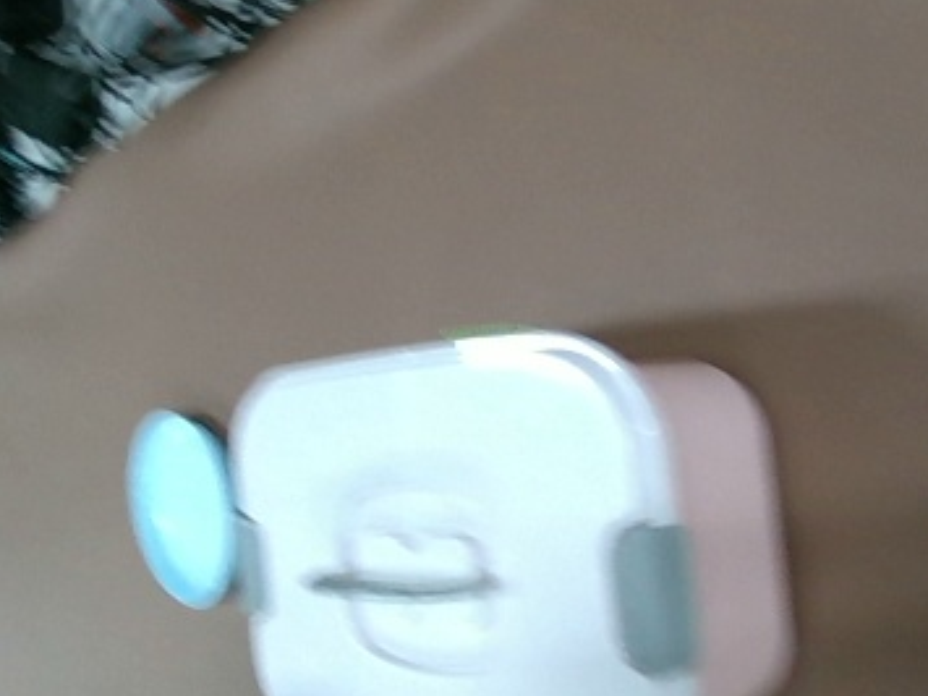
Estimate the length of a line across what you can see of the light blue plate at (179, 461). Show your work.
Physical size ≈ 18.2 cm
Opposite edges: (175, 415), (188, 606)
Apparent size = √((188 - 175)² + (606 - 415)²) = 191 px
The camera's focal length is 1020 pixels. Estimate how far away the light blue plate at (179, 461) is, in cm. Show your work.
Distance = focal length · physical size / apparent size = 1020 · 18.2 / 191 = 97.2 cm
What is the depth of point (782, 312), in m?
0.55
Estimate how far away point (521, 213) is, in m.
0.67
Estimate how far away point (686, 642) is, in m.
0.43
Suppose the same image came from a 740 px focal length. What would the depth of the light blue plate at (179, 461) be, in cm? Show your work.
Distance = focal length · physical size / apparent size = 740 · 18.2 / 191 = 70.5 cm
